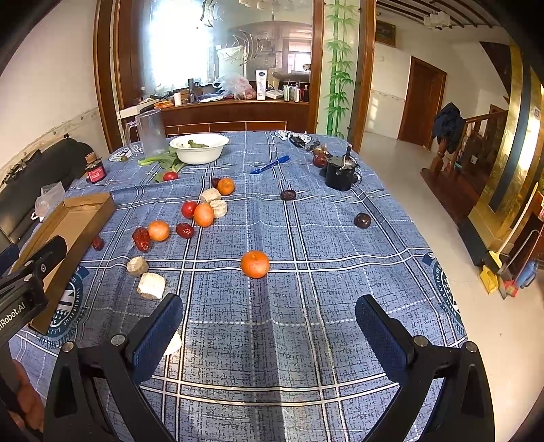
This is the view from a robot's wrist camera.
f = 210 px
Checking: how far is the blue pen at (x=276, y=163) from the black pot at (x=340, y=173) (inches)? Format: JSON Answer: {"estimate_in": 7.0}
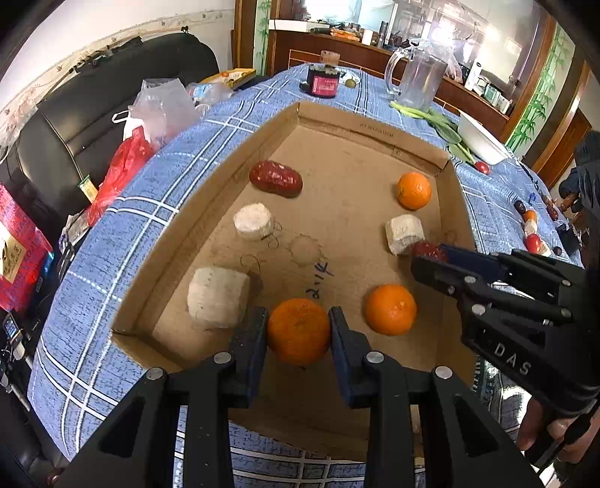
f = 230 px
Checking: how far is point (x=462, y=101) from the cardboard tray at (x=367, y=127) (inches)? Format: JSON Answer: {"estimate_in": 34.1}
